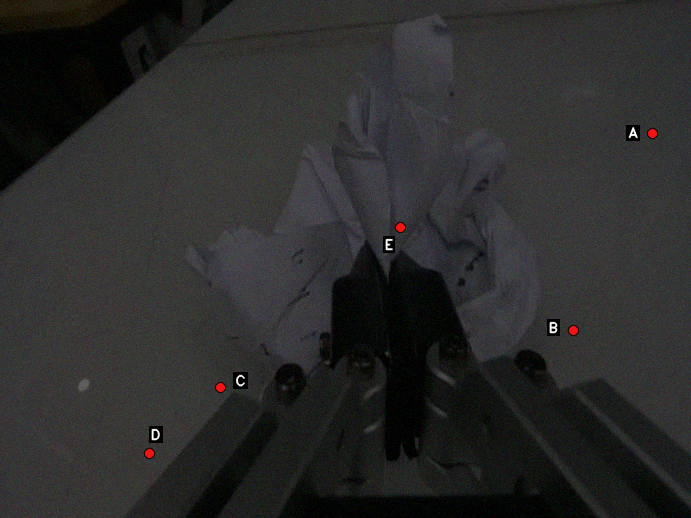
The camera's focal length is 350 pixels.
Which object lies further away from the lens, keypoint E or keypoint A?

Keypoint A

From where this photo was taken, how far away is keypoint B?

About 14.1 cm

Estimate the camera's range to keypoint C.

About 15.1 cm

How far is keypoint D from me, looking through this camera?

About 13.8 cm

